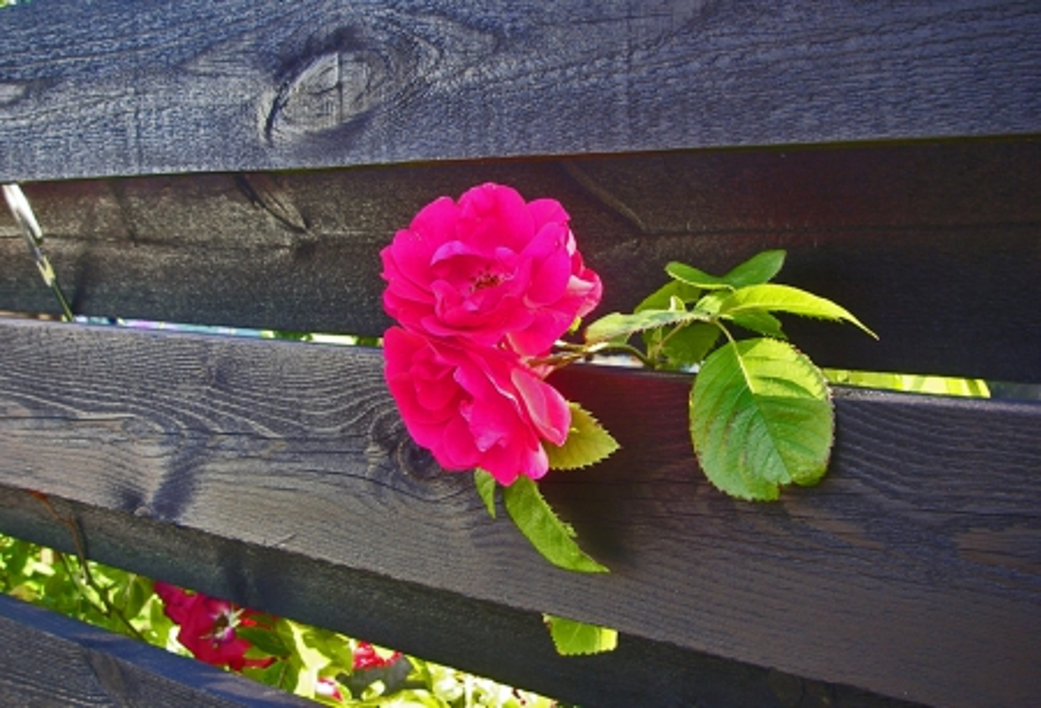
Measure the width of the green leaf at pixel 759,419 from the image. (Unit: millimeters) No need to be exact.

45

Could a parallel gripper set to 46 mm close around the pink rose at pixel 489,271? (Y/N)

N

